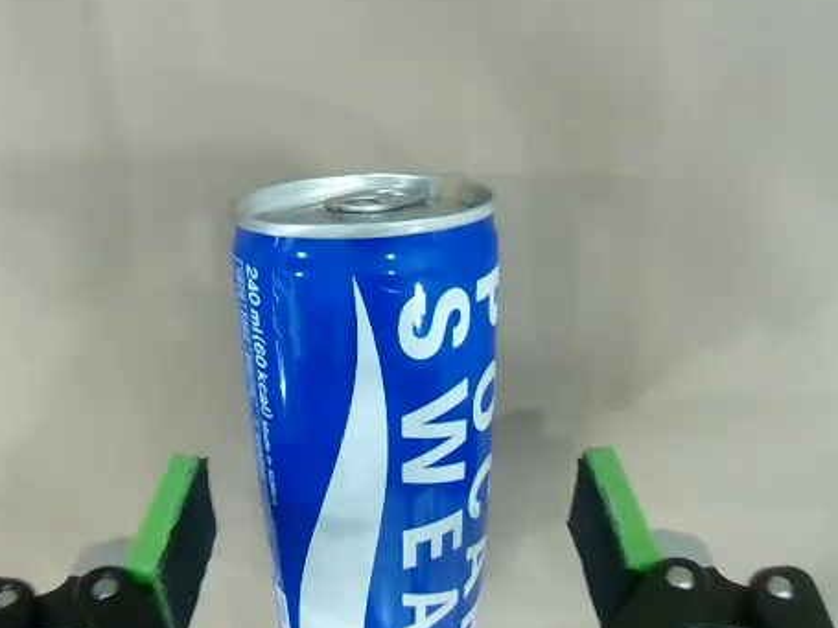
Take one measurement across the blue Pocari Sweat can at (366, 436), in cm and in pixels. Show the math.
True size ~ 4.7 cm
Opposite edges: (255, 436), (490, 436)
Size in pixels = 490 - 255 = 235 px
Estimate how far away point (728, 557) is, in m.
0.164
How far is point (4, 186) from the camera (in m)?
0.163
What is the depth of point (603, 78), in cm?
13.2
